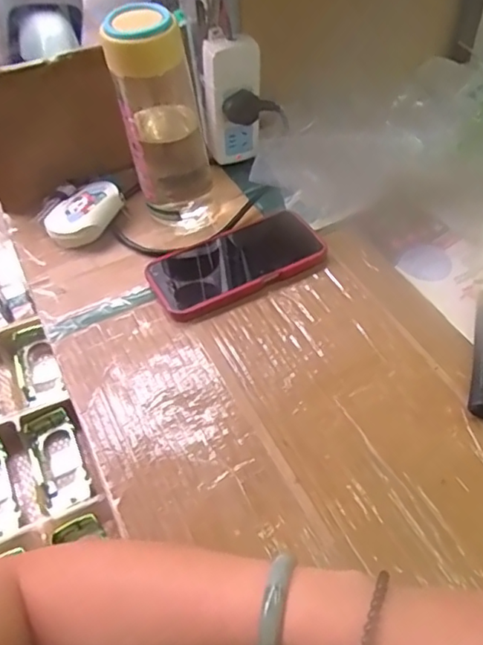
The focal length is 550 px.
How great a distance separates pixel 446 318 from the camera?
0.485 meters

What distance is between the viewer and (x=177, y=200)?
1.968ft

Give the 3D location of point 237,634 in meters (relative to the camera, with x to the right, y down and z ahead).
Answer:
(-0.002, 0.168, 0.297)

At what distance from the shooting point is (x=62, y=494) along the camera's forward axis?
2.196ft

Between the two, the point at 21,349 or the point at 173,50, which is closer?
the point at 173,50

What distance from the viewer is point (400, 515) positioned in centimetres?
38.3

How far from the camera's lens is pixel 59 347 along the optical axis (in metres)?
0.499

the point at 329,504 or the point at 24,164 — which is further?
the point at 24,164

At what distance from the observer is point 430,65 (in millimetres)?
692

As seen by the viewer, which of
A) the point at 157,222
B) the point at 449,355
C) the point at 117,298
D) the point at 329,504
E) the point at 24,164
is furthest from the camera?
the point at 24,164

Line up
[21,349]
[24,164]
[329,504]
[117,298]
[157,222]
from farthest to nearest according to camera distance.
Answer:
[21,349] > [24,164] > [157,222] > [117,298] > [329,504]

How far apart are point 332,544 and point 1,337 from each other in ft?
1.917

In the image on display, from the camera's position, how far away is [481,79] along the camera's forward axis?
70.0 centimetres

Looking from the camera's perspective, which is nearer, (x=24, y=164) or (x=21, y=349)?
(x=24, y=164)

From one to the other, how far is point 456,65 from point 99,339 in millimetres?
569

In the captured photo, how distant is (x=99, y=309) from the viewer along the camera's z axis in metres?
0.524

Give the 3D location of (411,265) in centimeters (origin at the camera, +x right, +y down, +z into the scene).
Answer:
(16.7, -5.6, 53.1)

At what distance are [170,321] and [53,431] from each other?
31.5cm

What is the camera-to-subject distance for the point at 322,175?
59.6 centimetres

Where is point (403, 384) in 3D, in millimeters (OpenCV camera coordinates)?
(134, 51, 448)

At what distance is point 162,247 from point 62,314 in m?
0.120

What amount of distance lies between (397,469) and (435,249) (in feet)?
0.780

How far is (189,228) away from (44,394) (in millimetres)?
333
